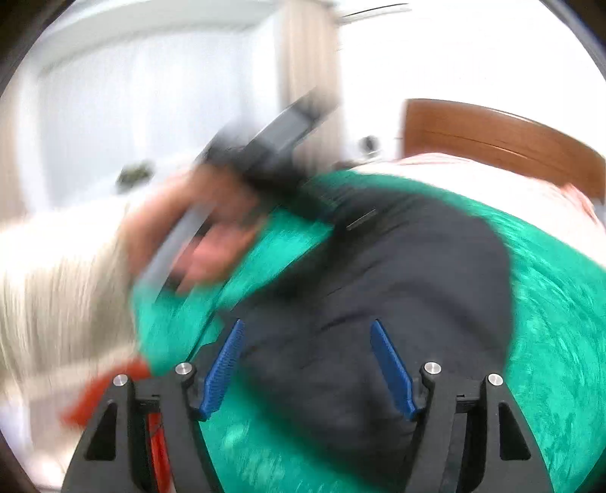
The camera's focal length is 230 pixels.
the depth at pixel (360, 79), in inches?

About 68.9 inches.

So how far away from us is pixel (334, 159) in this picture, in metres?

That's 2.341 metres.

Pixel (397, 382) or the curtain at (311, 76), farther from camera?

the curtain at (311, 76)

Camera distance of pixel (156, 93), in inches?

Roughly 54.9 inches.

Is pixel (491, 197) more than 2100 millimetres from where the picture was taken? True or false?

false

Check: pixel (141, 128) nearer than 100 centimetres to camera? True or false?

false

